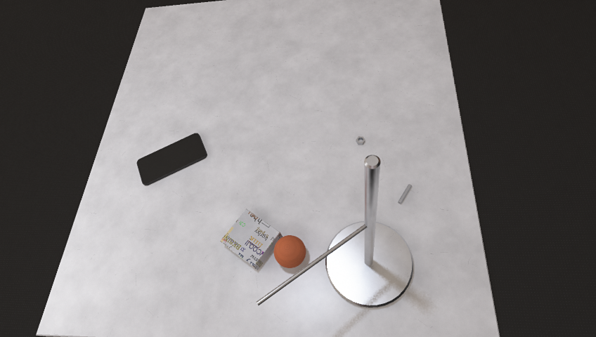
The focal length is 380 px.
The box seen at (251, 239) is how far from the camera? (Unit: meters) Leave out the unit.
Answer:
0.698
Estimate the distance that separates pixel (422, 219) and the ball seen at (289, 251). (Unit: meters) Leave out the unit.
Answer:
0.249
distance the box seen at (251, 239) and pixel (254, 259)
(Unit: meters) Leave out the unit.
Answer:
0.038
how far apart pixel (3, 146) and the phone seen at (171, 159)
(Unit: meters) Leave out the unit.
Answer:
1.544
